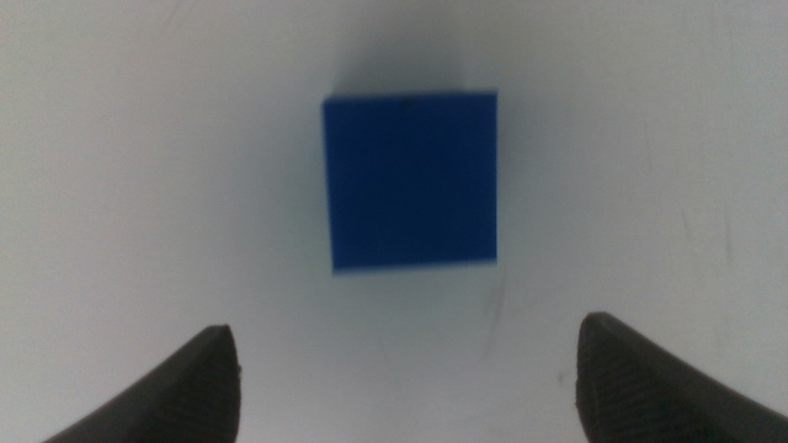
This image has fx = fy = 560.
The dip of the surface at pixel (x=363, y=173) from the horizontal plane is 2 deg.
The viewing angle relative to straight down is 12 deg.
